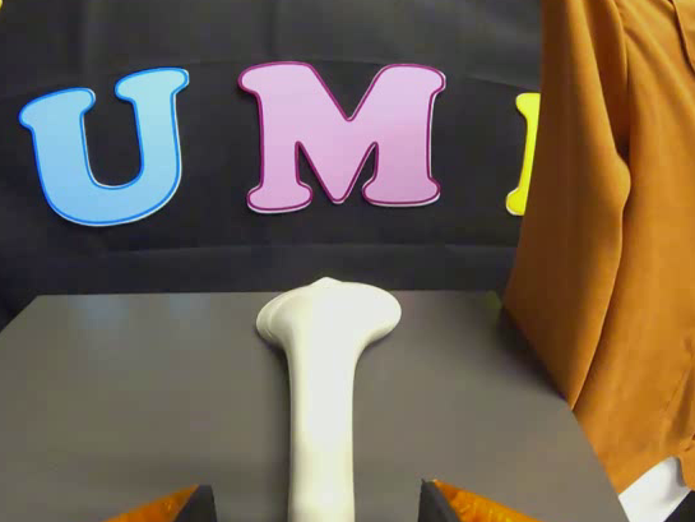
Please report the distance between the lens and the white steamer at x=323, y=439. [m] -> approximately 0.205 metres
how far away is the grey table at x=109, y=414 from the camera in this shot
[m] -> approximately 0.245 metres
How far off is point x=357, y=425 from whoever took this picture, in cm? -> approximately 25.0 centimetres
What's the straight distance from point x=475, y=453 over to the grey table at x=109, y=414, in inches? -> approximately 10.0 inches
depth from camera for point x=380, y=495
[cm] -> approximately 19.7 centimetres
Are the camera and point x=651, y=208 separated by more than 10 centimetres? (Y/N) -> Y
